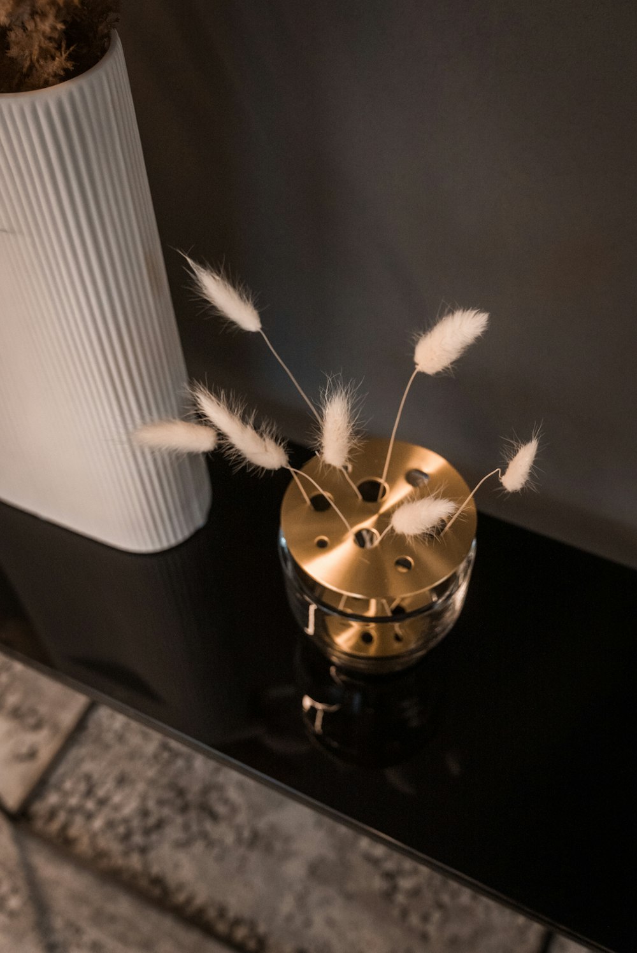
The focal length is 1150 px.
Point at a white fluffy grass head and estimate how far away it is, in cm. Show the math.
Pixel: (241, 431)
Edges: (193, 388), (280, 468)
Apparent size = sqrt((280 - 193)^2 + (468 - 388)^2) = 118 px
True size: about 5.4 cm
Depth = focal length * true size / apparent size = 1150 * 5.4 / 118 = 52.6 cm
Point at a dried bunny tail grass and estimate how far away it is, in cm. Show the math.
Pixel: (441, 354)
Edges: (381, 477), (469, 310)
Apparent size = sqrt((469 - 381)^2 + (477 - 310)^2) = 189 px
True size: about 8.4 cm
Depth = focal length * true size / apparent size = 1150 * 8.4 / 189 = 51.1 cm
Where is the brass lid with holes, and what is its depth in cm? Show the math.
Pixel: (373, 517)
Edges: (287, 540), (474, 512)
Apparent size = sqrt((474 - 287)^2 + (540 - 512)^2) = 189 px
True size: about 8.9 cm
Depth = focal length * true size / apparent size = 1150 * 8.9 / 189 = 54.2 cm
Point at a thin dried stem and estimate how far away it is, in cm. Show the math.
Pixel: (396, 425)
Edges: (381, 481), (414, 368)
Apparent size = sqrt((414 - 381)^2 + (481 - 368)^2) = 118 px
True size: about 5.8 cm
Depth = focal length * true size / apparent size = 1150 * 5.8 / 118 = 56.5 cm
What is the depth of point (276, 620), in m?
0.622
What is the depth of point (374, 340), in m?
0.615
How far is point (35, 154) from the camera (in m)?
0.457
